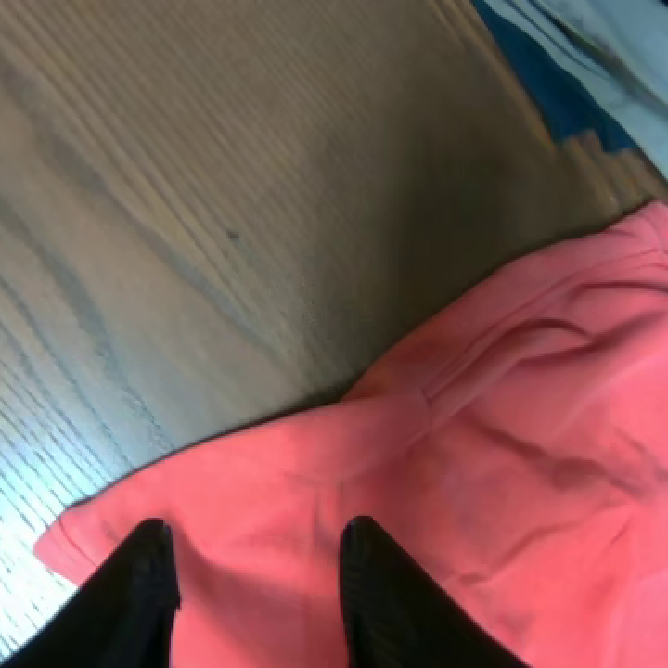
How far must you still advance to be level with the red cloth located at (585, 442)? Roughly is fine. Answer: Close to 0.18 m.
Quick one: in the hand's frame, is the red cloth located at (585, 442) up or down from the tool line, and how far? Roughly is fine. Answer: It's 0.11 m down.
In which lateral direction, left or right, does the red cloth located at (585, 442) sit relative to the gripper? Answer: From what I can see, right.
